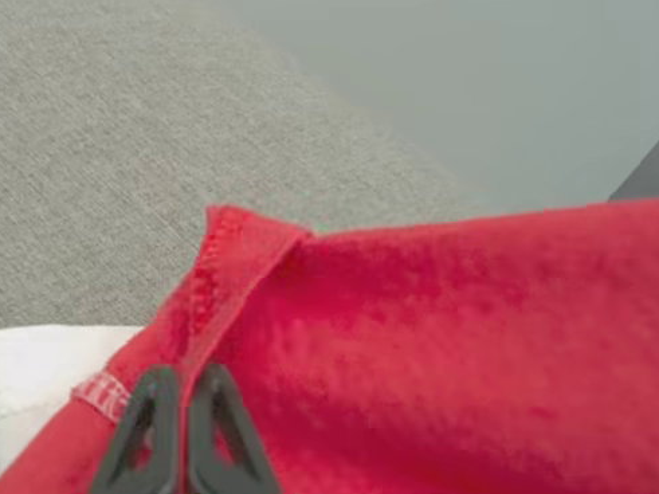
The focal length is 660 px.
Q1. Between the point at x=184, y=223 and the point at x=615, y=176, how far is it? [cm]
A1. 45.6 centimeters

Q2. Tell me how far into the scene the point at x=47, y=171 sits, measured from the camera. [cm]
A2. 19.3 centimeters

Q3. Is the point at x=615, y=176 nearer the camera than the point at x=419, y=240, or is it the reverse?
A3. The point at x=419, y=240

